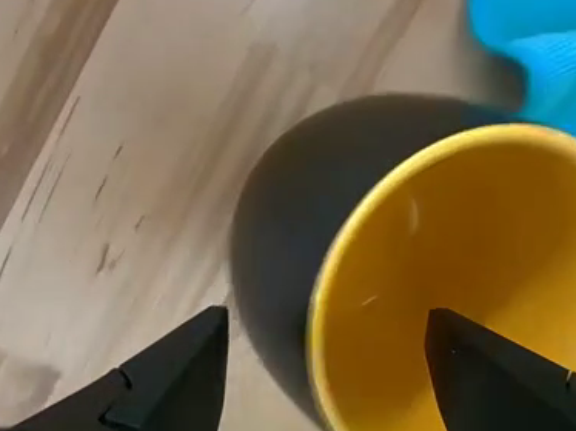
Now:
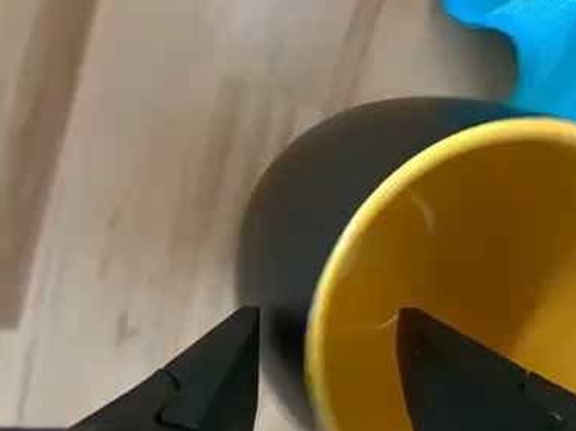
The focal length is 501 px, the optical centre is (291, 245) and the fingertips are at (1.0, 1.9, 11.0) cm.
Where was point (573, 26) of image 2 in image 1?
out of view
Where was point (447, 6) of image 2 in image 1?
[473, 27]
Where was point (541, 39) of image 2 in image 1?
[551, 74]
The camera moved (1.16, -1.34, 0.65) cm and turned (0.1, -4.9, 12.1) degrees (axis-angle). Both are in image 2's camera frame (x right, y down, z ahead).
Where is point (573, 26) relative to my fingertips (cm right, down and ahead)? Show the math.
Match in image 1: out of view, so can't triangulate
Estimated depth ≈ 18.2 cm
Right of the camera ≈ 10.4 cm
Down from the camera ≈ -8.1 cm
From the fingertips = (right, down, depth) − fingertips = (10.4, -8.1, 18.2) − (1.0, 1.9, 11.0) = (9.4, -10.0, 7.2) cm
Between the fingers? no
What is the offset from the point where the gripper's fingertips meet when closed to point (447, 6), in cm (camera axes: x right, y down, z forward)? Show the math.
Match in image 1: (473, 27)
Lens distortion: small
Without the rotation = (473, 27) rotated by (-0.1, 4.9, -12.1) degrees = (471, -18)
Disparity in x = 471 − 447 = 24 px
Pixels from centre = 471 − 291 = 180 px
Depth = (focal length × move right − pixels from centre × move ahead) / disparity = (501 × 1.16 − 180 × 0.65) / 24 = (581.16 − 117) / 24 = 464.16 / 24 = 19.3 cm
Right of the camera = (x − centre x) × depth / focal length = (447 − 291) × 19.3 / 501 = 6.0 cm
Down from the camera = (y − centre y) × depth / focal length = (6 − 245) × 19.3 / 501 = -9.2 cm
From the fingertips = (right, down, depth) − fingertips = (6.0, -9.2, 19.3) − (1.0, 1.9, 11.0) = (5.0, -11.1, 8.3) cm
Between the fingers? no
